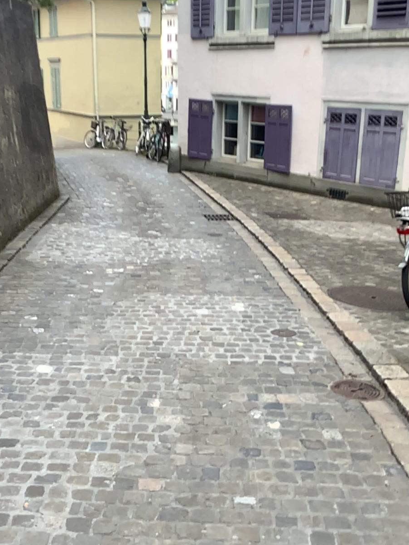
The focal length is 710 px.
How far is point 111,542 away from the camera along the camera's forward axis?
8.18 ft

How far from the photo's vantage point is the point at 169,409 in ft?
11.8

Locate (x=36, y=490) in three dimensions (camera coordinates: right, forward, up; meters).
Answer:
(-0.66, 2.78, -0.86)

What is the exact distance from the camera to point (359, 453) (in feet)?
10.7

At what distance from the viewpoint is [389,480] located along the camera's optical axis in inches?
120

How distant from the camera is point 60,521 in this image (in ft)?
8.50

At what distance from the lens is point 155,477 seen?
2.95 metres

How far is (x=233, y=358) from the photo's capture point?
4351 mm

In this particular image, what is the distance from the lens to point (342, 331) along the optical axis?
4.91 meters

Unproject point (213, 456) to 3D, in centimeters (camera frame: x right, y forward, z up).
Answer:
(4, 315, -82)

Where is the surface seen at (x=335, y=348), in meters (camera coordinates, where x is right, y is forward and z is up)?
(0.84, 4.61, -0.49)

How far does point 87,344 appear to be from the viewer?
4.39 m
